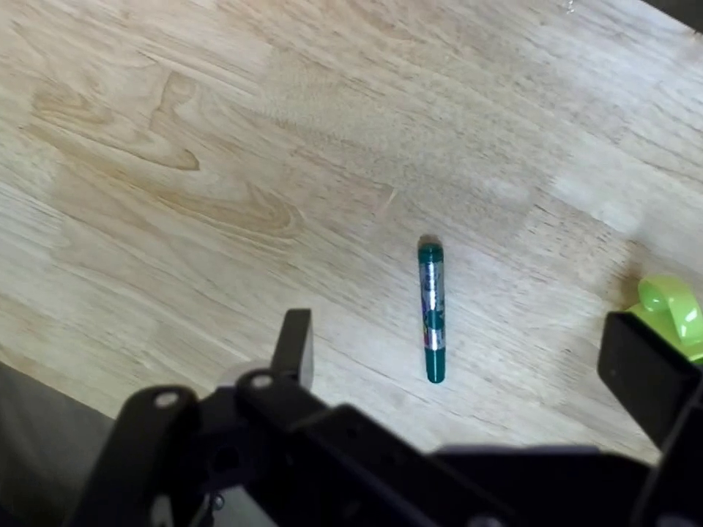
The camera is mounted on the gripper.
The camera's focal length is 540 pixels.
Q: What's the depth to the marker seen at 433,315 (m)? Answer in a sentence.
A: The estimated depth of the marker seen at 433,315 from the camera is 0.425 m.
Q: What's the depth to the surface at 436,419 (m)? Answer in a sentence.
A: The estimated depth of the surface at 436,419 from the camera is 0.473 m.
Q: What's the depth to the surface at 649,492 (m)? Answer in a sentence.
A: The estimated depth of the surface at 649,492 from the camera is 0.074 m.
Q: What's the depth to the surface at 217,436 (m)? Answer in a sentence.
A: The estimated depth of the surface at 217,436 from the camera is 0.110 m.
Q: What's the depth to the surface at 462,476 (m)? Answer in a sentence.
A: The estimated depth of the surface at 462,476 from the camera is 0.078 m.
